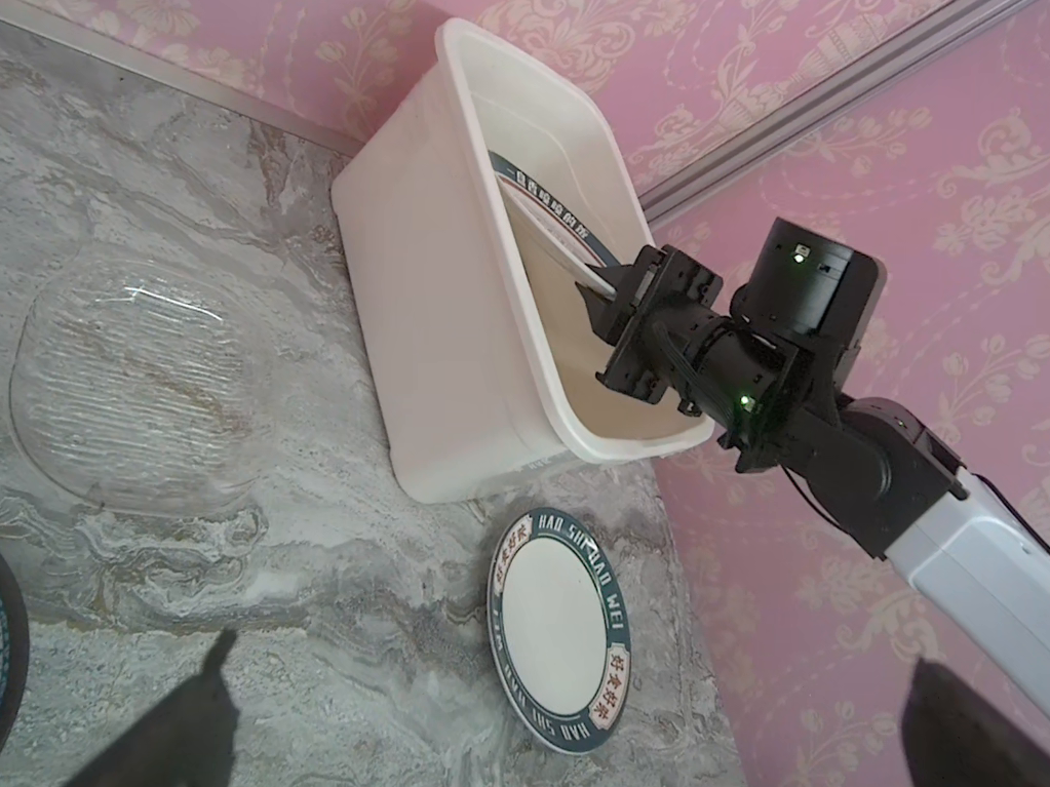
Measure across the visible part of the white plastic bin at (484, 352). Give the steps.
Actual size ~ 31.4 cm
Edges: (455, 20), (557, 468)
Apparent size = sqrt((557 - 455)**2 + (468 - 20)**2) = 459 px
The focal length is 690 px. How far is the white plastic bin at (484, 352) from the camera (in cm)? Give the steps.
Depth = focal length * actual size / apparent size = 690 * 31.4 / 459 = 47.2 cm
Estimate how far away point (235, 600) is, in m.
0.401
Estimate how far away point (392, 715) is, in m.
0.448
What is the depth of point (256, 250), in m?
0.515
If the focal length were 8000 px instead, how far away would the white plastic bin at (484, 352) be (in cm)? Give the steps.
Depth = focal length * actual size / apparent size = 8000 * 31.4 / 459 = 547.3 cm
